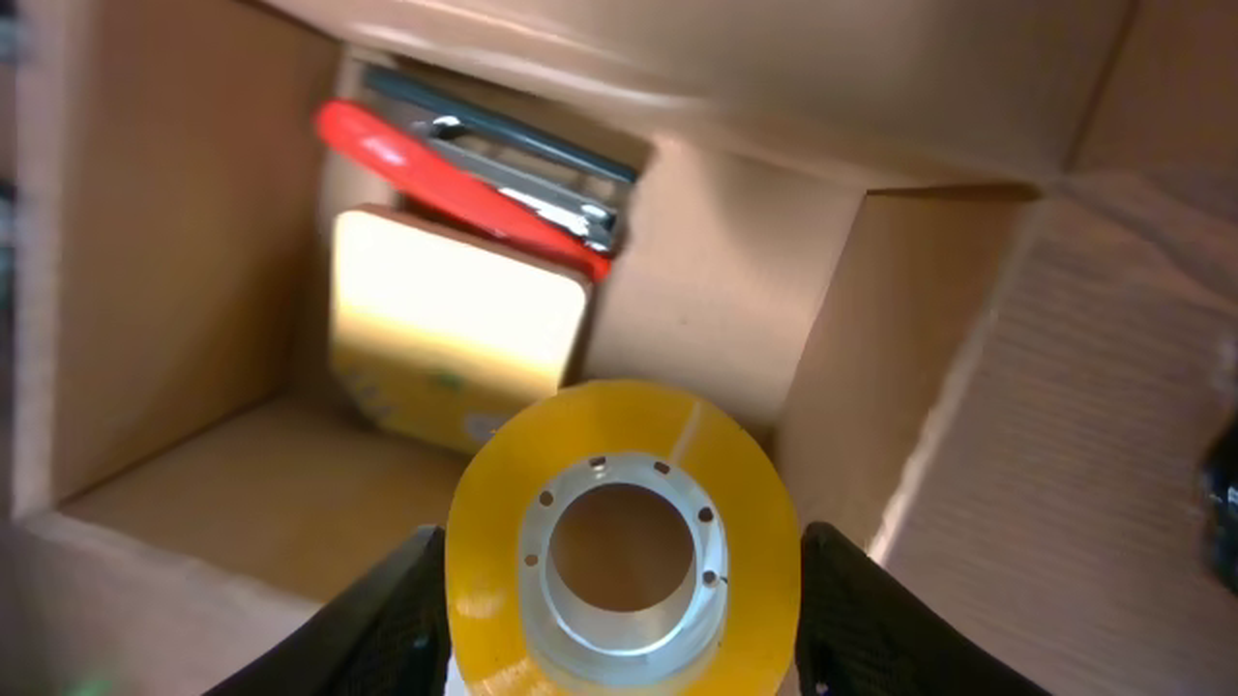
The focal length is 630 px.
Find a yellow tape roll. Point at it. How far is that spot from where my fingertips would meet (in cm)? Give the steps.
Where the fingertips would meet: pixel (611, 575), depth ≈ 9.5 cm
Yellow tape roll: pixel (668, 441), depth ≈ 8.6 cm
Forward = object depth - fingertip depth = 8.6 - 9.5 = -0.9 cm
Right of the fingertips ≈ 0.8 cm
Down from the fingertips ≈ -2.2 cm
Total distance = √(forward² + right² + down²) = √((-0.9)² + 0.8² + (-2.2)²) = 2.5 cm
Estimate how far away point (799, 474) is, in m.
0.19
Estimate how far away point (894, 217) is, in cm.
17.4
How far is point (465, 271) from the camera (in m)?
0.19
